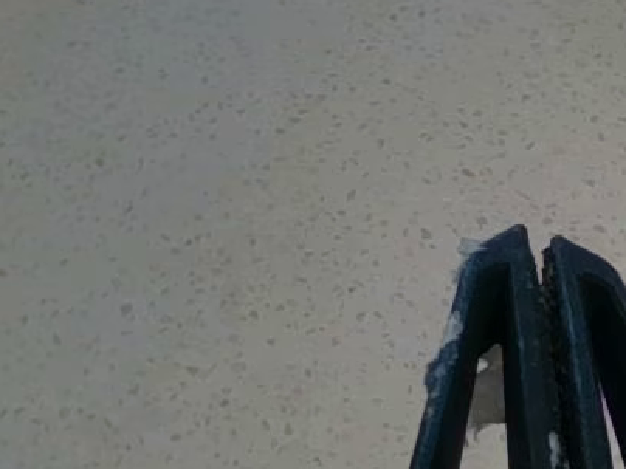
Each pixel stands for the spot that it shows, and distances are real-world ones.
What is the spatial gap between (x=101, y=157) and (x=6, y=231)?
46 millimetres

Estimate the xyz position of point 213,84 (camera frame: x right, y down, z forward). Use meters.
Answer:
(-0.039, -0.061, 0.431)

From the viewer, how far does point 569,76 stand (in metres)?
0.413

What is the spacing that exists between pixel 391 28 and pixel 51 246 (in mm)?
166

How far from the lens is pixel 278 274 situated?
377 mm

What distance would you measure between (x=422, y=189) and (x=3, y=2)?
0.208m

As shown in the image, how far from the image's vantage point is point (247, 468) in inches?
13.31

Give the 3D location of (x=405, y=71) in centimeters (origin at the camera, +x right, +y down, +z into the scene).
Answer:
(4.0, -6.7, 42.4)

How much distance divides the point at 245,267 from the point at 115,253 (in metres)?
0.050

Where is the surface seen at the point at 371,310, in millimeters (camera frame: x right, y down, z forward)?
(22, 27, 364)

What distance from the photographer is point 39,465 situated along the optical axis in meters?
0.348

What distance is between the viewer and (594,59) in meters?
0.417

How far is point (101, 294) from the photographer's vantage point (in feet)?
1.254

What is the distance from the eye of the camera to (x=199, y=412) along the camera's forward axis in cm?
35.2

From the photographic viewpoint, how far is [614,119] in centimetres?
39.9

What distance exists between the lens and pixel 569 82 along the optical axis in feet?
1.350

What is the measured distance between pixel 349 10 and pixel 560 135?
0.111 metres
